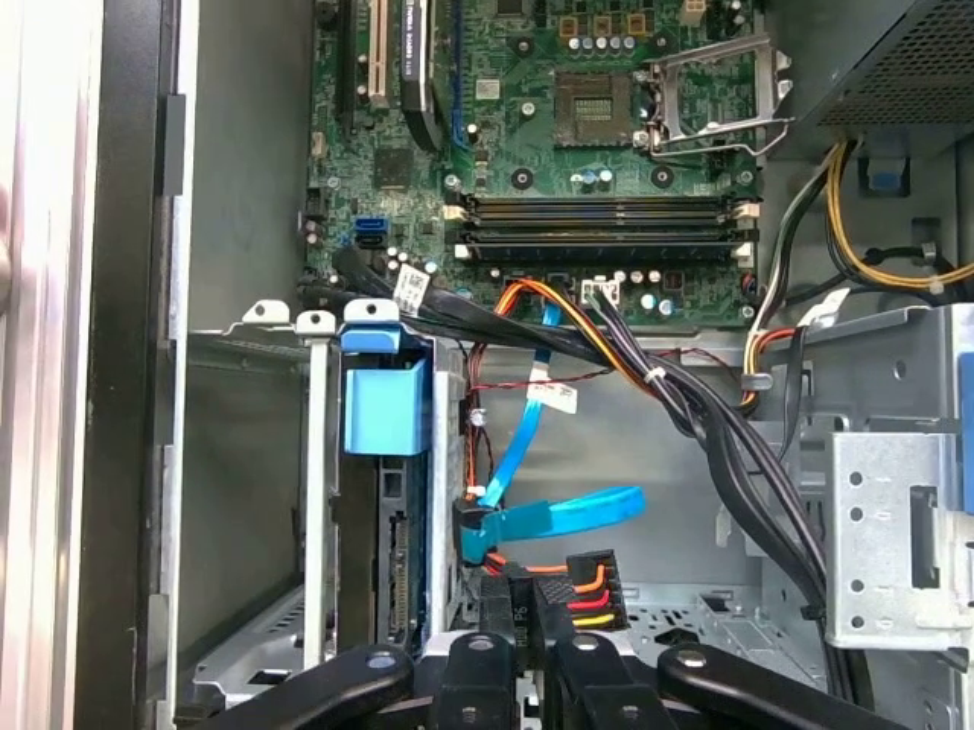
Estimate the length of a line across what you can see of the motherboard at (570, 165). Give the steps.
Real span ≈ 24.2 cm
Endpoints: (309, 165), (757, 165)
Apparent span = 757 - 309 = 448 px
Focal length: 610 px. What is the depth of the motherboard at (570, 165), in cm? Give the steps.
Depth = focal length * real span / apparent span = 610 * 24.2 / 448 = 33.0 cm
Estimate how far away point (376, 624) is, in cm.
18.7
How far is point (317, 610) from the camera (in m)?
0.187
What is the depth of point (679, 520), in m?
0.330
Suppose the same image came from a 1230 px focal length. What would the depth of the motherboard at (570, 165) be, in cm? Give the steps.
Depth = focal length * real span / apparent span = 1230 * 24.2 / 448 = 66.4 cm
